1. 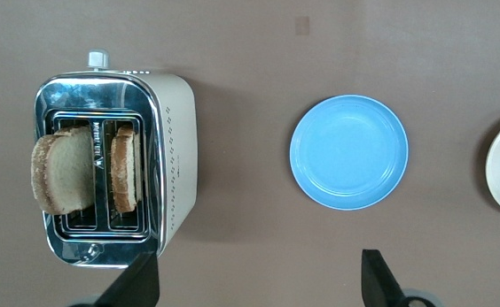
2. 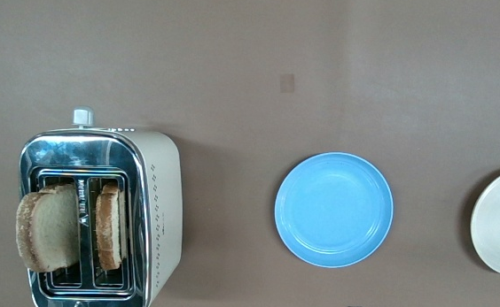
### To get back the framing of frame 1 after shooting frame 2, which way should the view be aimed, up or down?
down

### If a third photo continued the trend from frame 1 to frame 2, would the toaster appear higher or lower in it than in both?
lower

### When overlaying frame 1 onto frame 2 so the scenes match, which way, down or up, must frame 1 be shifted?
down

